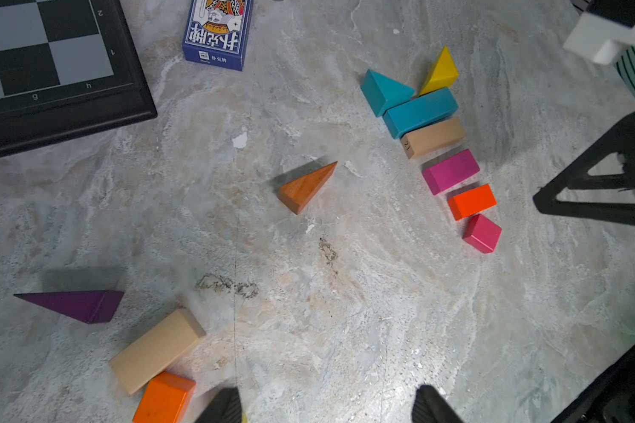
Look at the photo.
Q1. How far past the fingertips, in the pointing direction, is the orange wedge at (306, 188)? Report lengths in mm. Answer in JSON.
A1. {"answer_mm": 195}

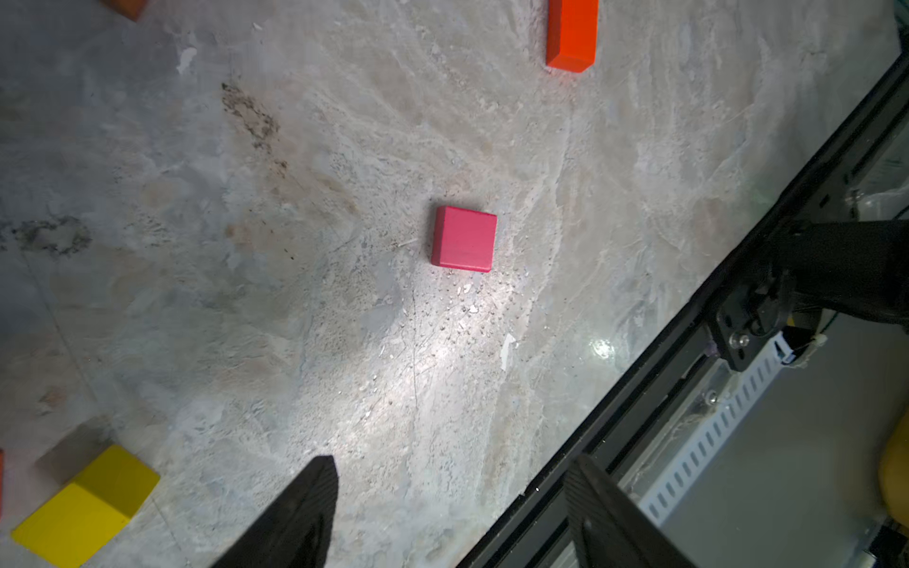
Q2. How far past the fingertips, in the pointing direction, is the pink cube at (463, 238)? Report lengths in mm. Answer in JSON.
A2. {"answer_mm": 97}

